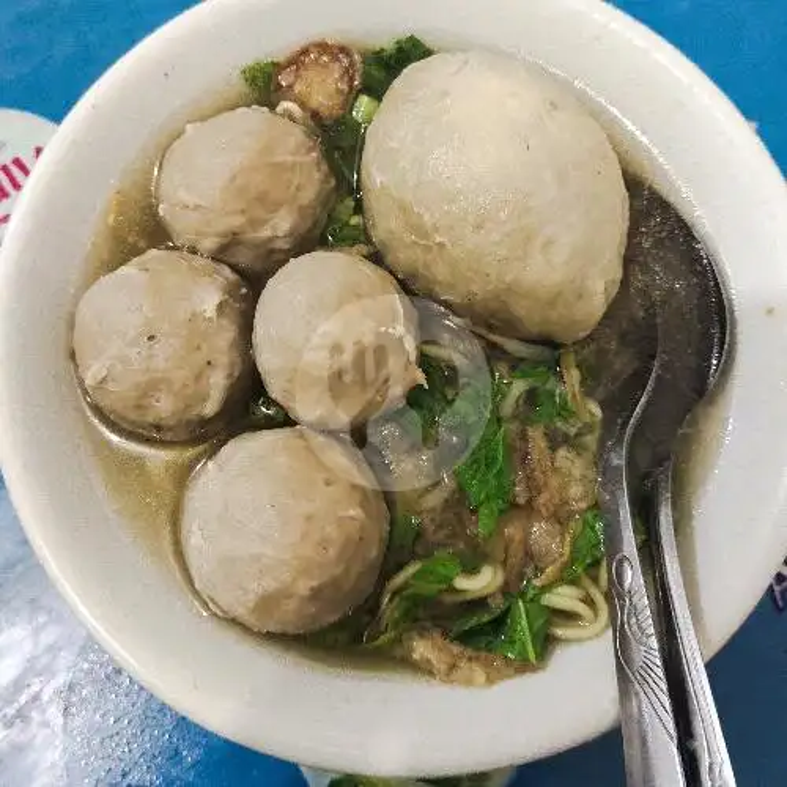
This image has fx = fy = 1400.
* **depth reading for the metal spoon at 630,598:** 31.1cm
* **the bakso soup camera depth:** 32.4cm
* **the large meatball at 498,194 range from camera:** 32.2cm
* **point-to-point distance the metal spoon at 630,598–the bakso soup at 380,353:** 7.9cm
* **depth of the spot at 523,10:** 35.2cm
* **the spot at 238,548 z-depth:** 31.6cm
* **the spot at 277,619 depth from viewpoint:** 32.1cm
